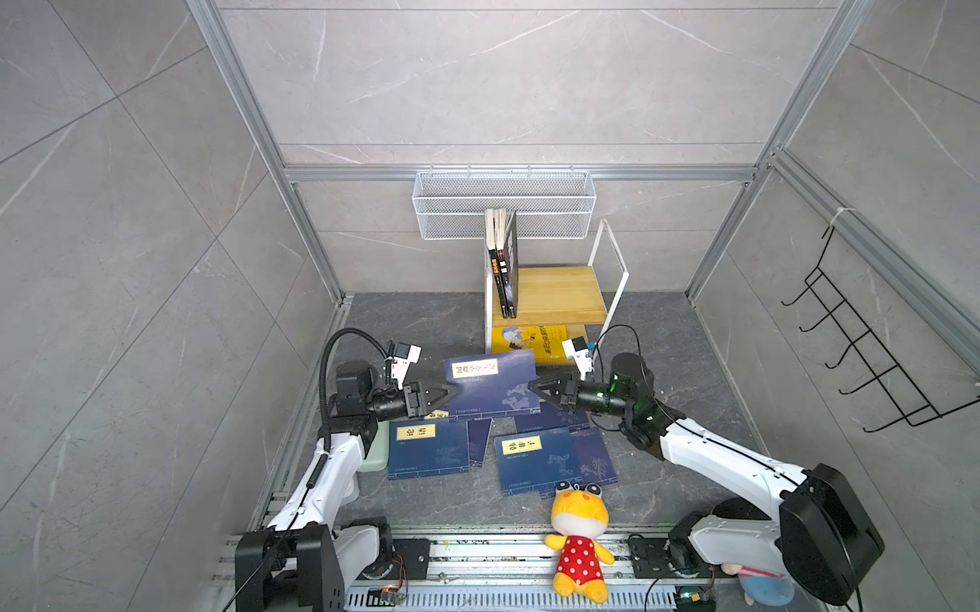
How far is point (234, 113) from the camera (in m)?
0.802
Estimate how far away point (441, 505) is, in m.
0.821
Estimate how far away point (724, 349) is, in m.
1.126
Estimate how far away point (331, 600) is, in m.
0.420
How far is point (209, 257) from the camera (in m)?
0.723
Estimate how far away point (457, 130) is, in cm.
87.3
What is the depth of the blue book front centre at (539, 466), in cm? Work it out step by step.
True span: about 14.2 cm
Edges: (535, 433), (543, 498)
Apparent span = sqrt((543 - 535)^2 + (498 - 433)^2) = 65 px
Focal length: about 370 px
Depth = focal length * true span / apparent span = 370 * 14.2 / 65 = 80.8 cm
